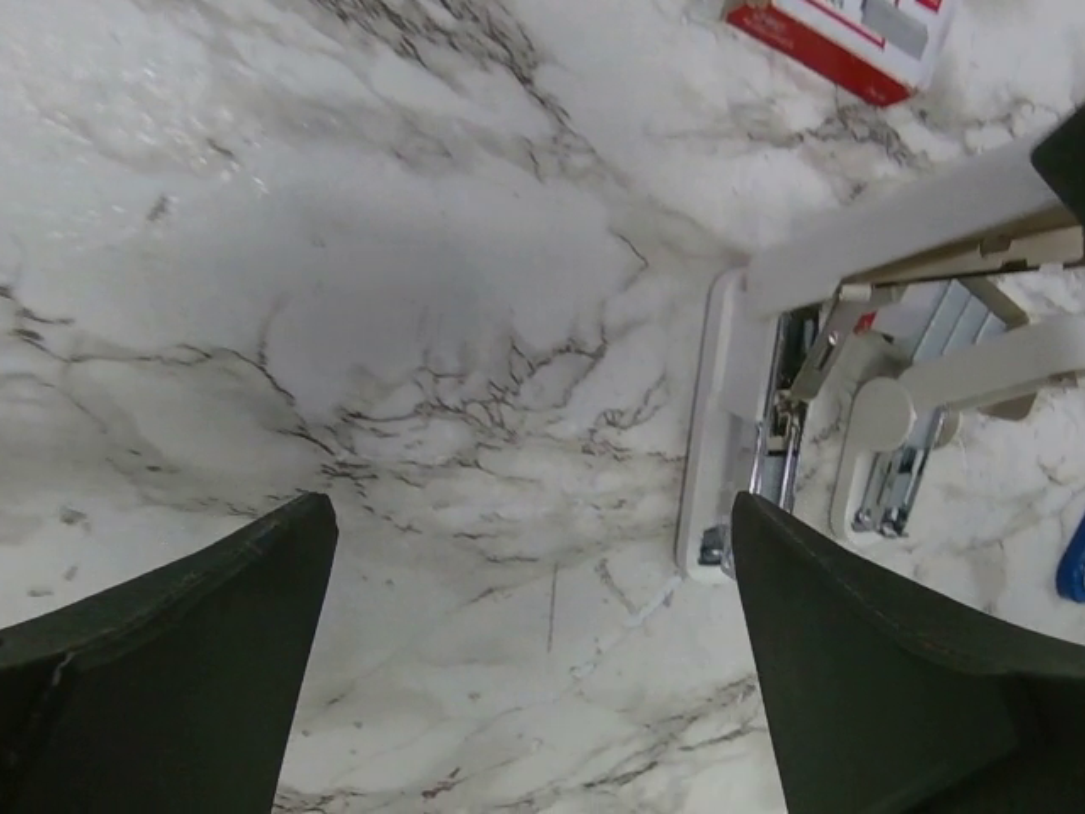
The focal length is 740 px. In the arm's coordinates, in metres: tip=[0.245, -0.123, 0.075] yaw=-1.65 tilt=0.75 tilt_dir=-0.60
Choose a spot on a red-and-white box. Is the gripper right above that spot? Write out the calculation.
Red-and-white box: at (867, 41)
Spot straight below the gripper: (443, 433)
Error right in the image: about 0.125 m
Error up in the image: about 0.109 m
Image right, in the arm's axes = (cos(yaw), sin(yaw)) = (cos(-1.65), sin(-1.65)) = (-0.079, -0.997)
Image up, in the arm's axes = (-sin(yaw), cos(yaw)) = (0.997, -0.079)
Move = error right * image right + error up * image up = 0.125 * (-0.079, -0.997) + 0.109 * (0.997, -0.079) = (0.099, -0.133) m
Target = tip + move = (0.245, -0.123) + (0.099, -0.133) = (0.344, -0.256) m
Distance to move = sqrt(0.099^2 + (-0.133)^2) = 0.166 m
Lined up (within 0.02 m)? 0.166 >= 0.02, so no
